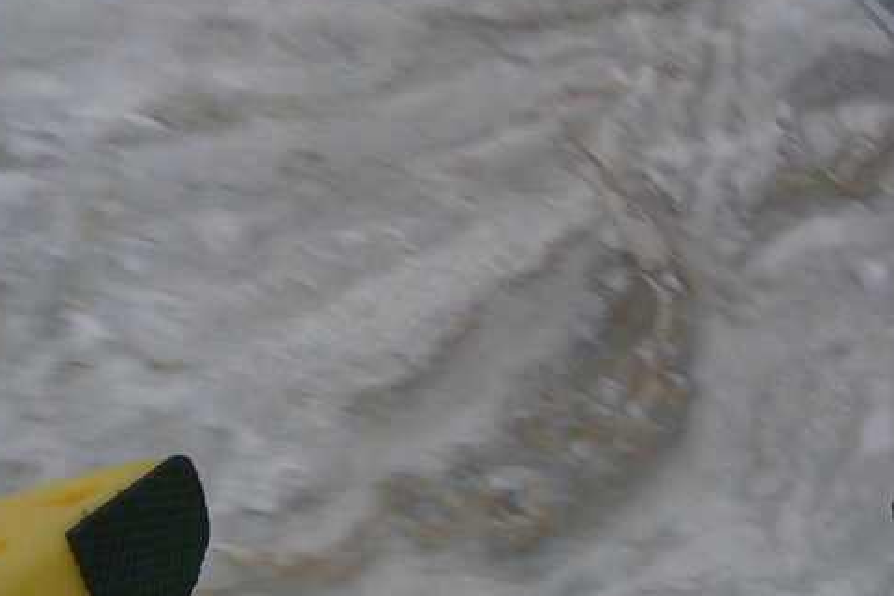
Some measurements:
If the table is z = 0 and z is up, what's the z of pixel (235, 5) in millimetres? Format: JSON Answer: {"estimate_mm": 0}
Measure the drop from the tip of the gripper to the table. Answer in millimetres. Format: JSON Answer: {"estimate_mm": 123}
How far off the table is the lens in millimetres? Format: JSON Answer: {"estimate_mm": 222}
